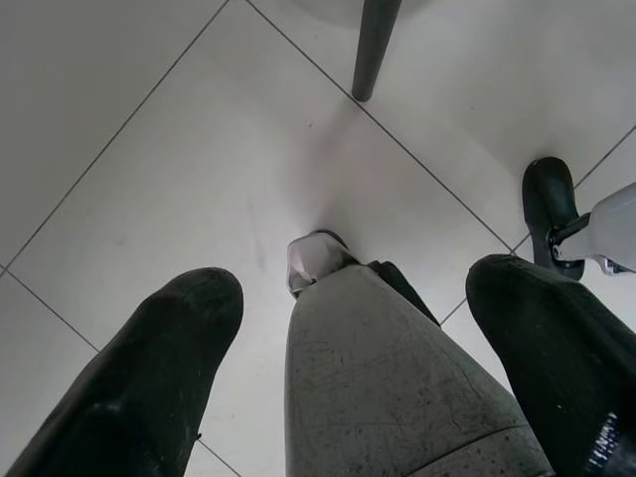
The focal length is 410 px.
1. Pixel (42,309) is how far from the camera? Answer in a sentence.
Seen from the camera, pixel (42,309) lies at a depth of 64.1 cm.
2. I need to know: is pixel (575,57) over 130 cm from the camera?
no
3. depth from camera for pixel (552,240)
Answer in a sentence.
Along the camera's viewing axis, pixel (552,240) is 55.3 cm out.
